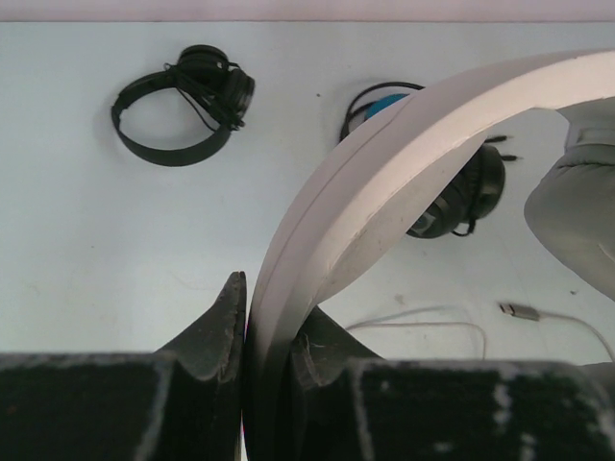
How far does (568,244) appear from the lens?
0.16 meters

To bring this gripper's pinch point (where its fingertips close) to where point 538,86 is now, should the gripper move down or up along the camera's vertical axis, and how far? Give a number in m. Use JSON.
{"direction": "up", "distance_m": 0.048}

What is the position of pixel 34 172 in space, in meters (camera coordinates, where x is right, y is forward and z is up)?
(-0.332, 0.474, 0.071)

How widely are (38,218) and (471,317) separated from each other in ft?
1.74

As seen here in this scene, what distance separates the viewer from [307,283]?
88 millimetres

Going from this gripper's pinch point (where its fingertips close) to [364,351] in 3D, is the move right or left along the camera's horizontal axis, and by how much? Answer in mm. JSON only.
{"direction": "right", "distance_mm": 26}

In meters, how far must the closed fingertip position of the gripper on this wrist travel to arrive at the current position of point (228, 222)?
0.36

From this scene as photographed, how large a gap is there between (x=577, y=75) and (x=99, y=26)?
64.0 centimetres

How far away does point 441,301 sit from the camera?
20.49 inches

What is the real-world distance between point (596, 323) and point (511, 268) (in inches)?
4.89

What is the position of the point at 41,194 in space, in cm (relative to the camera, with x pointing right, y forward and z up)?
(-31.8, 46.7, 4.3)

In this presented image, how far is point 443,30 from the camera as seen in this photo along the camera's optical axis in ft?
2.22

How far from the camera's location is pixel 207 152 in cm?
47.7

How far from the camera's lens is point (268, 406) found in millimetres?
93

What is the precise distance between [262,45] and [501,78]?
574 millimetres

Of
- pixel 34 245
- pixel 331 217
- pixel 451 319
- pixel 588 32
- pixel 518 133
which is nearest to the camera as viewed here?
pixel 331 217

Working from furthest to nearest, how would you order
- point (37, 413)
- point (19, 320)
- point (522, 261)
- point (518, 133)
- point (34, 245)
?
1. point (518, 133)
2. point (522, 261)
3. point (34, 245)
4. point (19, 320)
5. point (37, 413)

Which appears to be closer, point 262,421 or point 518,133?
point 262,421

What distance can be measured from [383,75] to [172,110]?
1.028 feet

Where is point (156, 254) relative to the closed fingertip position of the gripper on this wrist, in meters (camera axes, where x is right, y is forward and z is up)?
(-0.163, 0.321, -0.011)

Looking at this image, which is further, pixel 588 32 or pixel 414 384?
pixel 588 32

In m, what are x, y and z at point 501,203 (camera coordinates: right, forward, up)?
(0.263, 0.586, 0.038)

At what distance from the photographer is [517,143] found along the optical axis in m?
0.63

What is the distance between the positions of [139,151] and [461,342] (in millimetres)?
444

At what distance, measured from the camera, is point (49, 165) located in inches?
18.89

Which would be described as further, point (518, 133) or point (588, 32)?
point (588, 32)

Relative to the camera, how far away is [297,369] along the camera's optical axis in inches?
2.71
